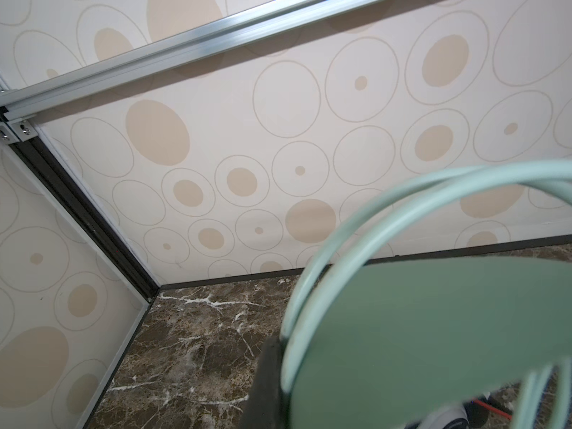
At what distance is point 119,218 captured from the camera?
1.684 feet

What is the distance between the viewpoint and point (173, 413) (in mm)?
374

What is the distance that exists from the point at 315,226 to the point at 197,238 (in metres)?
0.262

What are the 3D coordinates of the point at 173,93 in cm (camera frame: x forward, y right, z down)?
(36.8, -17.2, -17.3)

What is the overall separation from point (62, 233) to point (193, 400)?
14.83 inches

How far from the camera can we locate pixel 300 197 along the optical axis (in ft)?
1.520

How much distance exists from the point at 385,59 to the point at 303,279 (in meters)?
0.354

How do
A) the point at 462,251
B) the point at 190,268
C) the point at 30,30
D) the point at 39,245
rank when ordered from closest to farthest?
1. the point at 30,30
2. the point at 39,245
3. the point at 462,251
4. the point at 190,268

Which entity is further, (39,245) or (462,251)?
(462,251)

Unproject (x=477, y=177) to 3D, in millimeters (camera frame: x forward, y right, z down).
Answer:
(61, 49, -9)

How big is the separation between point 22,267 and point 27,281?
0.024 meters

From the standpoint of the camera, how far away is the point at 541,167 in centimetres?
6.3

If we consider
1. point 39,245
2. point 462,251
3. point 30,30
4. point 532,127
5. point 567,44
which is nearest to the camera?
point 567,44

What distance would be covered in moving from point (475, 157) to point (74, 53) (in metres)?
0.635

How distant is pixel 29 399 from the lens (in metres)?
0.375

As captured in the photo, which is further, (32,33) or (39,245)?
(39,245)

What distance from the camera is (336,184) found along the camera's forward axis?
0.444 meters

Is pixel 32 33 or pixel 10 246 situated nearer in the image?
pixel 32 33

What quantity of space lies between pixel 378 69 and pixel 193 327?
531 millimetres

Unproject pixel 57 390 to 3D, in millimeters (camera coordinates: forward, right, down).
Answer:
(410, -392, 281)

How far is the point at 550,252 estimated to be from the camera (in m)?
0.424

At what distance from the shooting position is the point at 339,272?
67 millimetres

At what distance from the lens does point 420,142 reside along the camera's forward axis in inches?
15.43
